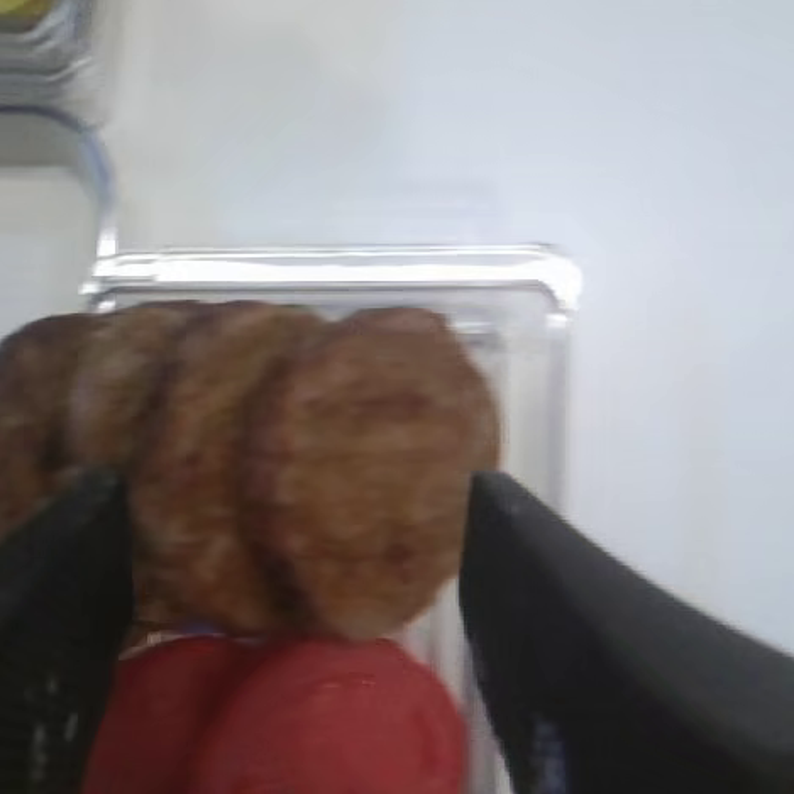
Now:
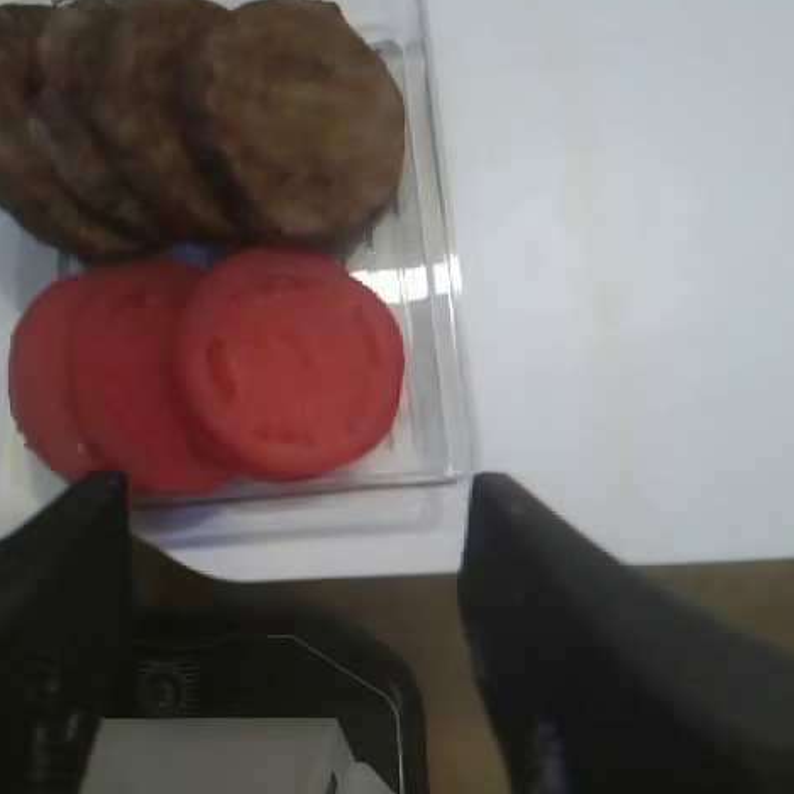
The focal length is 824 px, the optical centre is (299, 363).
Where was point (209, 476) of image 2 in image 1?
out of view
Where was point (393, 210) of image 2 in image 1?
hidden
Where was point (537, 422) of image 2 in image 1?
out of view
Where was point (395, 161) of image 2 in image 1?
hidden
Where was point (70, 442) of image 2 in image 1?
out of view
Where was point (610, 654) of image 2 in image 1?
on the gripper
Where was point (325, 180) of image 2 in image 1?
[404, 555]
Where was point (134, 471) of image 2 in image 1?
out of view
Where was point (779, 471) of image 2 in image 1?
out of view
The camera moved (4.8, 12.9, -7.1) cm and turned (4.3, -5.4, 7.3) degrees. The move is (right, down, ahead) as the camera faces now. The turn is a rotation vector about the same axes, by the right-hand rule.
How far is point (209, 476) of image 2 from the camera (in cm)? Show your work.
In image 1: out of view, so can't triangulate
Depth: about 27.8 cm
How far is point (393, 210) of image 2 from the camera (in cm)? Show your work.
In image 1: hidden, so can't triangulate
Depth: about 31.9 cm
